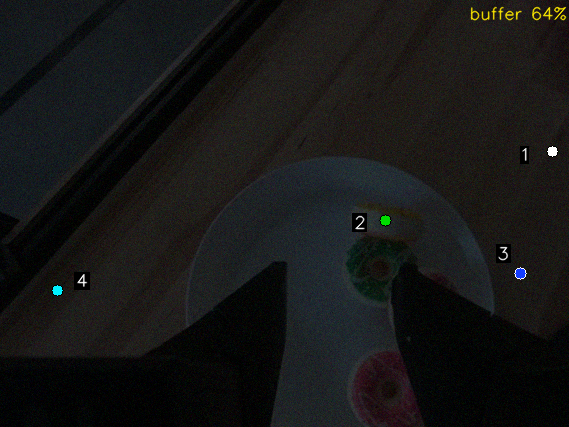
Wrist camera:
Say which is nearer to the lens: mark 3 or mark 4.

Mark 3

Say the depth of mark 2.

254 mm

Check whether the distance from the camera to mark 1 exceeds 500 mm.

No

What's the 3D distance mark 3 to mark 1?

107 mm

